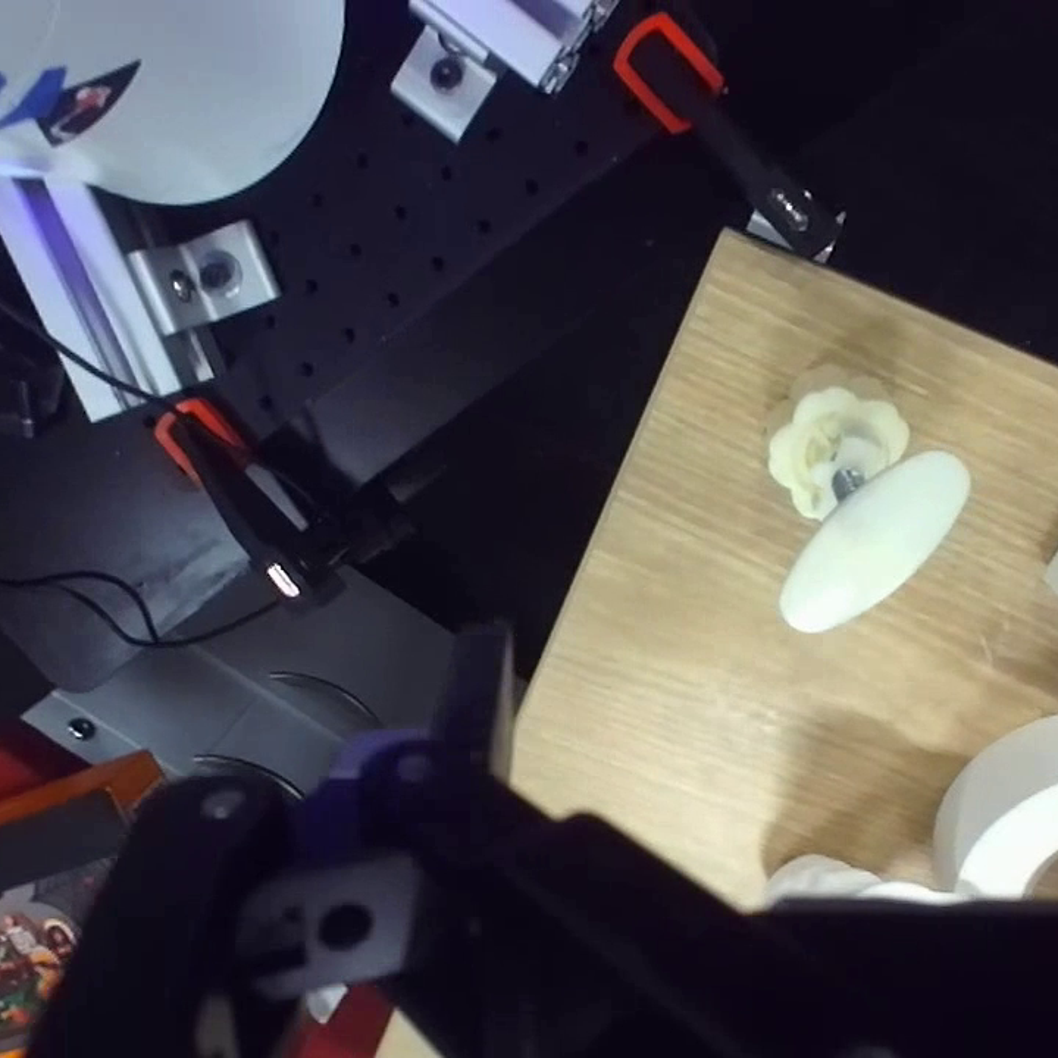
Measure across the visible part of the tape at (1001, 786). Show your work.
True span ~ 5.5 cm
Edges: (988, 747), (1046, 862)
Span in pixels = sqrt((1046 - 988)**2 + (862 - 747)**2) = 129 px
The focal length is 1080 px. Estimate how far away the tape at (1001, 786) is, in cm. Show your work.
Distance from the camera = focal length * true span / span in pixels = 1080 * 5.5 / 129 = 46.0 cm
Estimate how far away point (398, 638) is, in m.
1.226
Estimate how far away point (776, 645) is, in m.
0.481
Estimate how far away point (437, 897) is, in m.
0.107
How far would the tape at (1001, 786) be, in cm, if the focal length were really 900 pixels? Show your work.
Distance from the camera = focal length * true span / span in pixels = 900 * 5.5 / 129 = 38.4 cm
